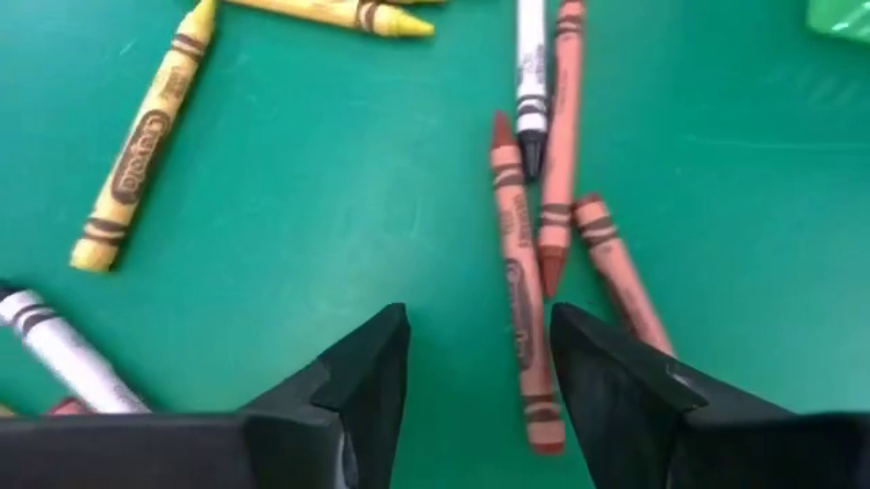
Prompt: Which is farther from the robot gripper's fingertips: the yellow crayon at (106, 226), or the brown-red crayon at (608, 251)?
Response: The yellow crayon

Prompt: From the brown crayon at (545, 427), is the gripper toward the left or right edge of the image?
Response: Left

Prompt: which way does the brown-red crayon at (608, 251) move in the image to get to the brown crayon at (545, 427), up or down?
Response: Down

